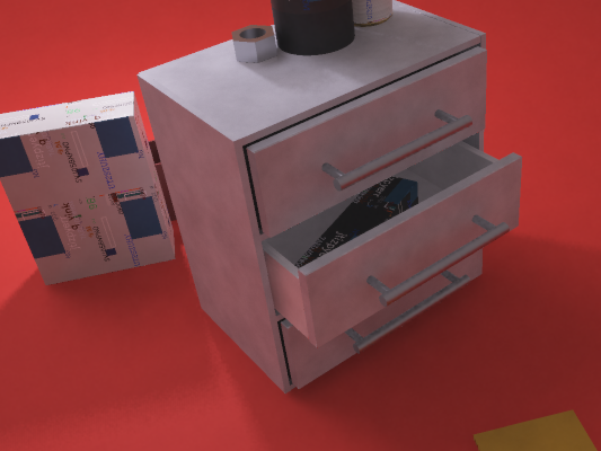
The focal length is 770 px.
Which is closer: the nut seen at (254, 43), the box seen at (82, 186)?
The nut.
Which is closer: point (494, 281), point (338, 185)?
Point (338, 185).
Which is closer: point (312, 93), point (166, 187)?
Point (312, 93).
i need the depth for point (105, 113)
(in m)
0.876 m.
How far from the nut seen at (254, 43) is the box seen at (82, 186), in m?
0.307 m.
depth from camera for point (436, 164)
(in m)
0.838 m.
